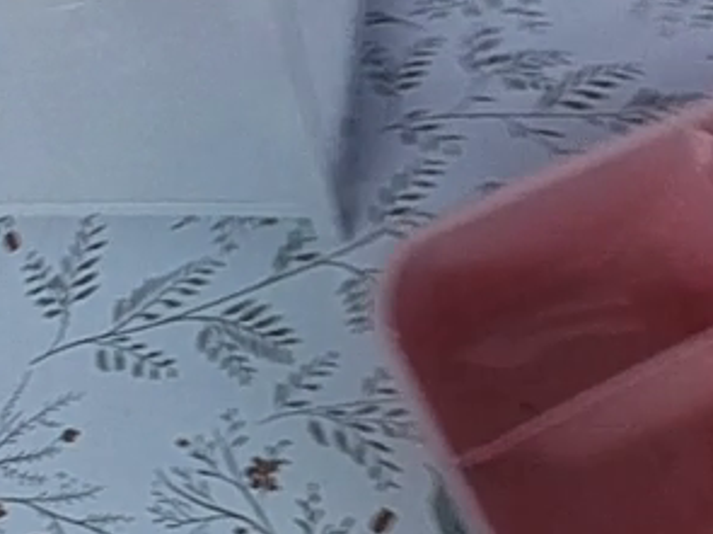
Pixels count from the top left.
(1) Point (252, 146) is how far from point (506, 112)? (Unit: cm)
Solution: about 10.7 cm
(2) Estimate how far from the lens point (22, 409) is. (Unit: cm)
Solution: about 31.2 cm
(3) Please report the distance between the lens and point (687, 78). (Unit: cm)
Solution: about 33.4 cm
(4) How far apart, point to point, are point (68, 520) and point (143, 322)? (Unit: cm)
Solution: about 8.3 cm
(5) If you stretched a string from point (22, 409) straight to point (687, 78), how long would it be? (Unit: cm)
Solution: about 31.1 cm
